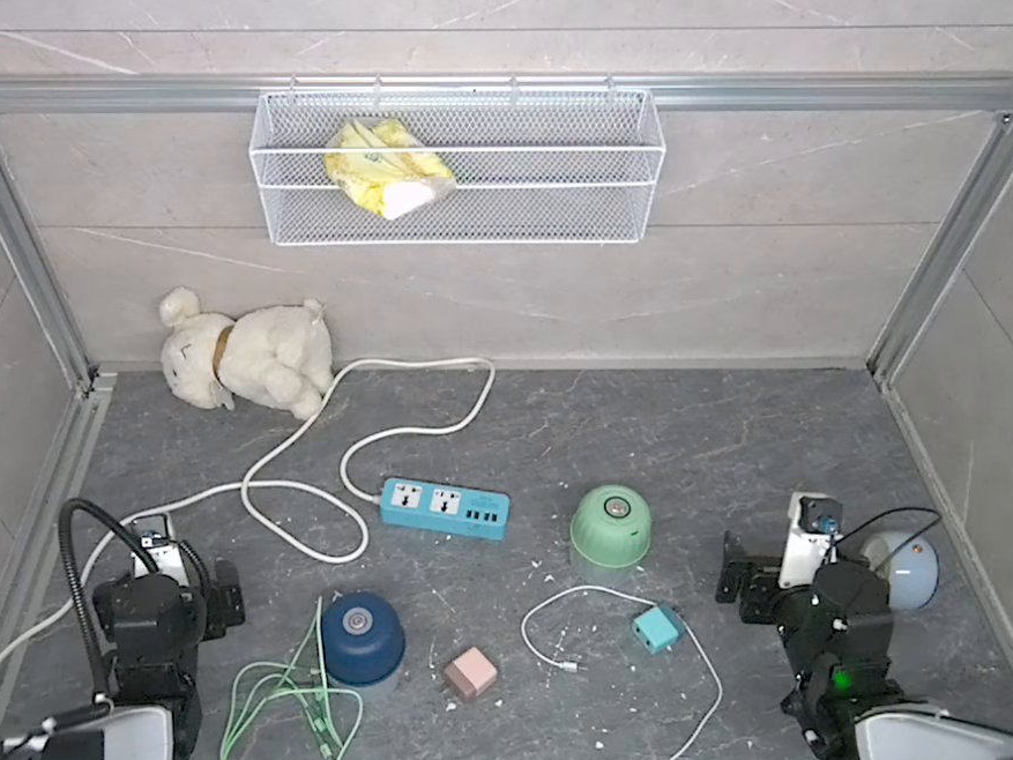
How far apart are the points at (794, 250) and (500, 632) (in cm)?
63.8
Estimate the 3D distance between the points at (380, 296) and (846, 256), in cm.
62.9
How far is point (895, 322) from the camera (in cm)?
120.6
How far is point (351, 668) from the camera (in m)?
0.87
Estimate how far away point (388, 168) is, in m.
0.86
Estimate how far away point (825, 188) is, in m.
1.05
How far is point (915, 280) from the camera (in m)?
1.15
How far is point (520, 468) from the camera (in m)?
1.12
